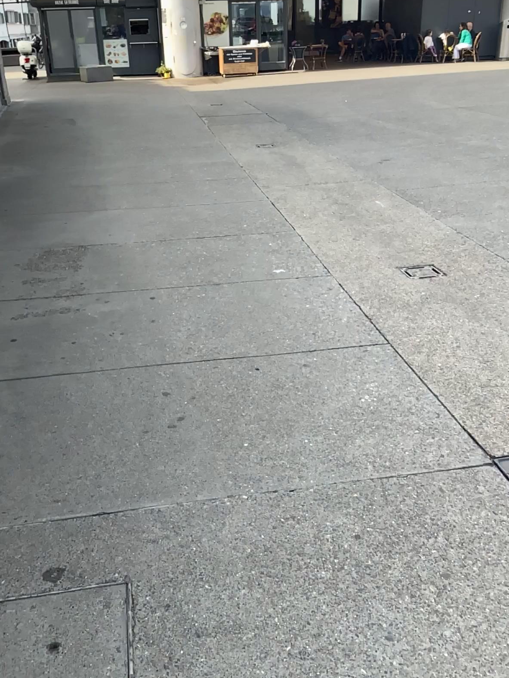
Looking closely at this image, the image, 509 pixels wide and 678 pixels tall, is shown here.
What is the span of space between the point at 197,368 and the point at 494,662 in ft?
6.54

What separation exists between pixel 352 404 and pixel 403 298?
1.40 metres

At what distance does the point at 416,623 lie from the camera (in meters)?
1.91

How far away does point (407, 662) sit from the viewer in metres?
1.79

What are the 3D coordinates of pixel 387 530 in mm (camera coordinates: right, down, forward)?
(444, 638, 2279)

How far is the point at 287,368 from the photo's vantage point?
3399mm

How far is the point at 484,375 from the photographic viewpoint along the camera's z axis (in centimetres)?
329

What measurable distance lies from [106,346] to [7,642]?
1.97 m

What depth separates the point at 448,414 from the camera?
296cm

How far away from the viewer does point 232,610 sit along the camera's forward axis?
197 centimetres

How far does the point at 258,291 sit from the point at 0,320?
5.15 ft

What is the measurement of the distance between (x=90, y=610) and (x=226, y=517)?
563 millimetres

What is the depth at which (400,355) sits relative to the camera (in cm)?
351

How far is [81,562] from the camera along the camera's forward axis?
216 centimetres

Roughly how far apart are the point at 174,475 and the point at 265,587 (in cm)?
68

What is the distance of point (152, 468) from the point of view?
2.63 m

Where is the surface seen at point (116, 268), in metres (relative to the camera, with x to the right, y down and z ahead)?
(-0.97, -0.49, 4.86)

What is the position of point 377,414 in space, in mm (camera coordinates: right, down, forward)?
(536, 326, 2977)

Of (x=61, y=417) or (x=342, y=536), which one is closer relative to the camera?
(x=342, y=536)
